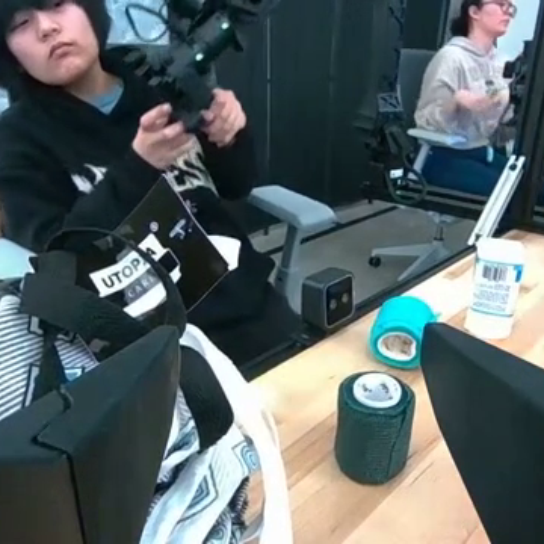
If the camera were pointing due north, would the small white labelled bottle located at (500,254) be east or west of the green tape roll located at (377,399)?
East

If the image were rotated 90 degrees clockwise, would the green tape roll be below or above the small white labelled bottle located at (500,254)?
Above

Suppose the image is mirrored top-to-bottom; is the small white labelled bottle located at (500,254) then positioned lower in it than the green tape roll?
Yes

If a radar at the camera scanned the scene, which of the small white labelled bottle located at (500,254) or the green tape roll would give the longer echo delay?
The small white labelled bottle

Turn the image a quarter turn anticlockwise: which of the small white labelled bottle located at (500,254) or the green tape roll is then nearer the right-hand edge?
The green tape roll

